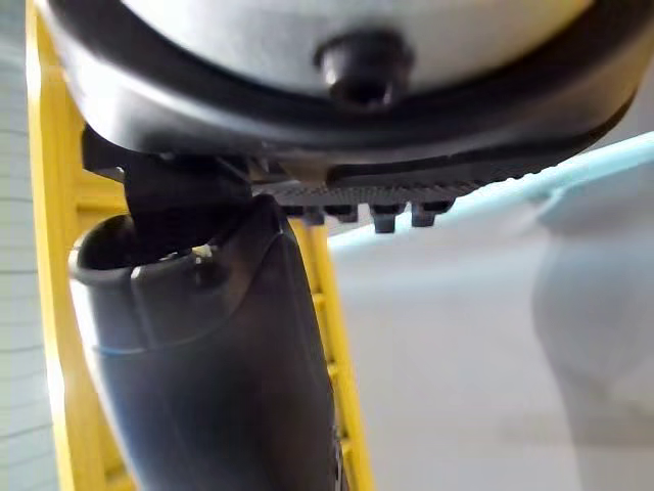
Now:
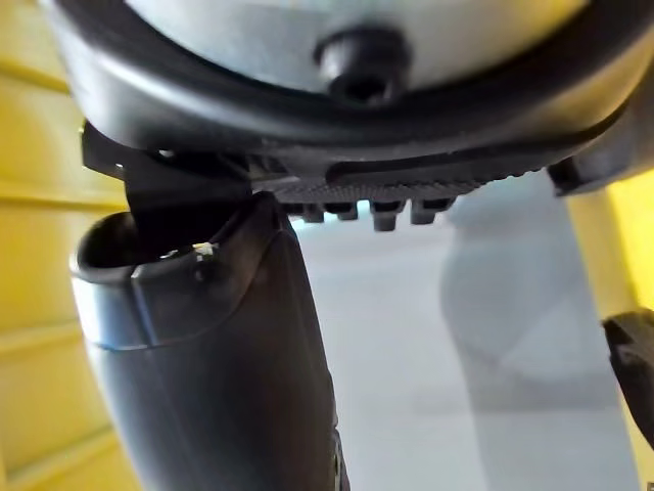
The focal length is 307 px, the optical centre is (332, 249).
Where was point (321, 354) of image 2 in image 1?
on the gripper
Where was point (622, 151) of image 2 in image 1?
out of view
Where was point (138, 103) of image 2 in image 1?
moved
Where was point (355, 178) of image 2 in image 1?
on the gripper
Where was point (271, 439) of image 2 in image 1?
on the gripper
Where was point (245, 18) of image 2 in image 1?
moved
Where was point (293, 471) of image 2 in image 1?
on the gripper
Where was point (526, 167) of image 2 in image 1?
on the gripper
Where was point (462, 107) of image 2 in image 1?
on the gripper
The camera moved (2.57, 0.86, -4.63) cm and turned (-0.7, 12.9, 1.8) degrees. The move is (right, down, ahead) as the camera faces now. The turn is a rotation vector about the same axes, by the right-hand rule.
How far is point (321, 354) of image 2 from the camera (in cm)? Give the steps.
Match in image 1: it moves with the camera, so can't triangulate
Depth ≈ 7.5 cm
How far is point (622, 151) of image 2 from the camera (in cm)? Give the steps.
Match in image 1: out of view, so can't triangulate
Depth ≈ 9.0 cm
